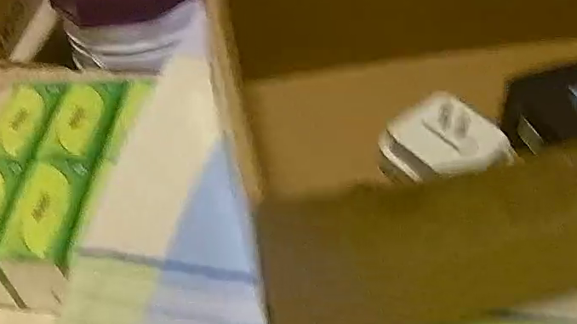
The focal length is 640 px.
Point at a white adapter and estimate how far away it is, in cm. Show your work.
Position in the image: (443, 149)
Edge pixels: (379, 145), (497, 125)
Size in pixels = sqrt((497 - 379)^2 + (145 - 125)^2) = 120 px
Actual size: about 7.0 cm
Distance from the camera = focal length * actual size / size in pixels = 640 * 7.0 / 120 = 37.3 cm
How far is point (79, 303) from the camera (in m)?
0.308
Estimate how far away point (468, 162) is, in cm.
34.8
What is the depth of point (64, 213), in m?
0.556
